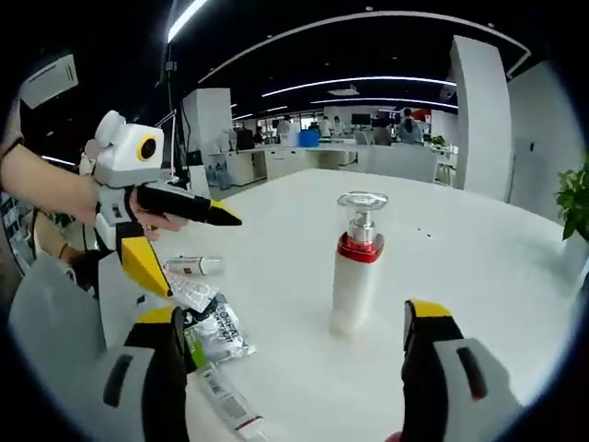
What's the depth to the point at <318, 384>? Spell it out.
Six inches
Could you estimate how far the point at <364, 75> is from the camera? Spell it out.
One hundred thirty-three inches
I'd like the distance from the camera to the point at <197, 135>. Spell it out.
One hundred fifty inches
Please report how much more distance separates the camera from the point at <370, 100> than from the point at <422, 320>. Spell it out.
One hundred eighty inches
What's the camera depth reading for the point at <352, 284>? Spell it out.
Six inches
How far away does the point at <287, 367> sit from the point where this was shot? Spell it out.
Seven inches
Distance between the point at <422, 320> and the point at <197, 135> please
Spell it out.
One hundred ninety inches
